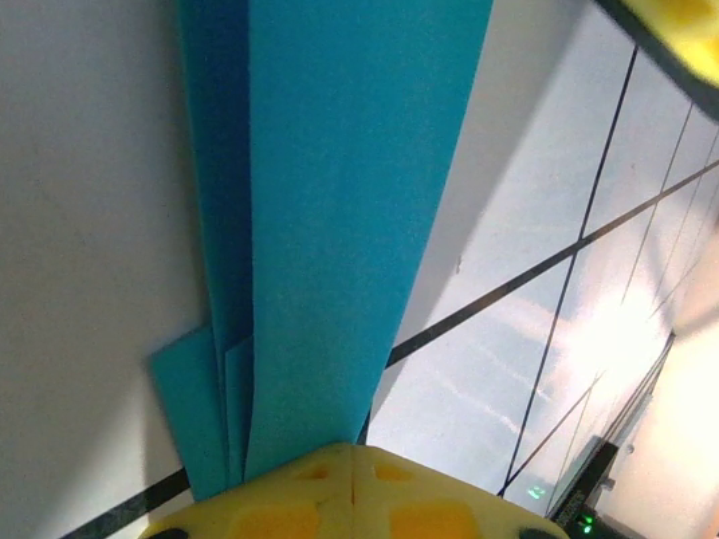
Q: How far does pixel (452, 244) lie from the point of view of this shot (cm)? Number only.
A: 10
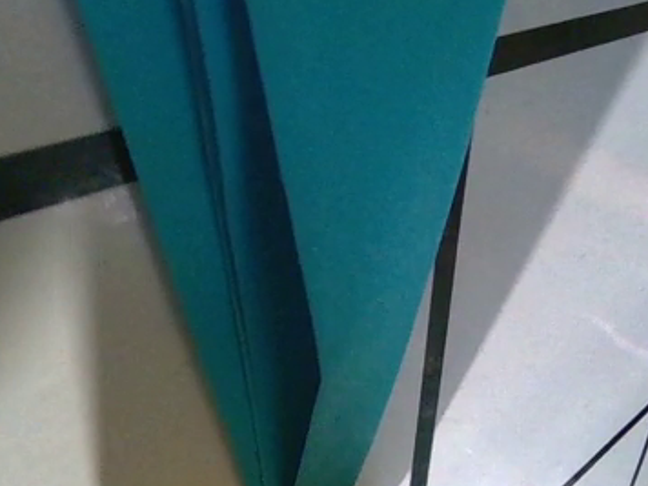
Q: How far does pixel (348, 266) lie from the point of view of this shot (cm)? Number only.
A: 6
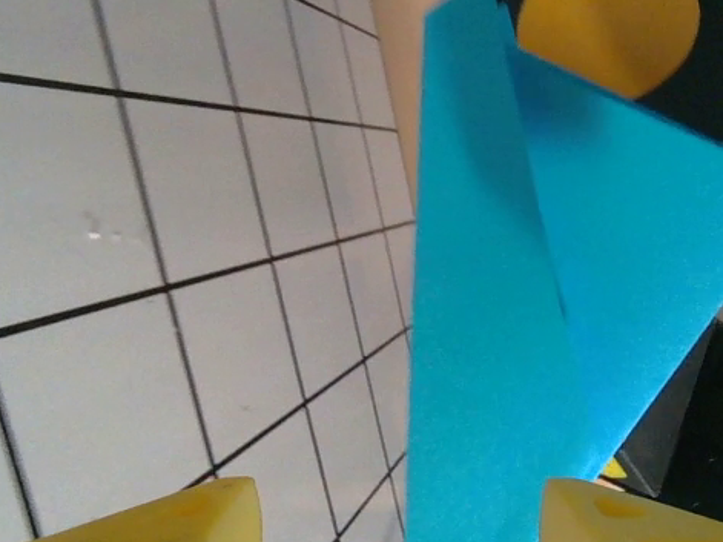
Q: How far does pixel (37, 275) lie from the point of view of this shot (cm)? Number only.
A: 25
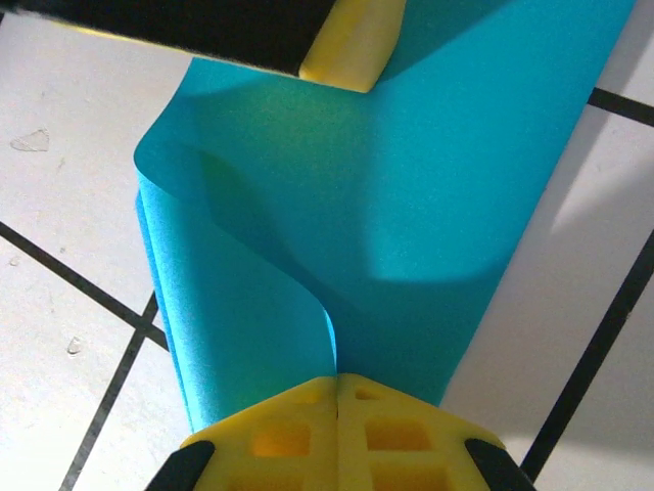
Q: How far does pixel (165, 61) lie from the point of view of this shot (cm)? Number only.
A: 12
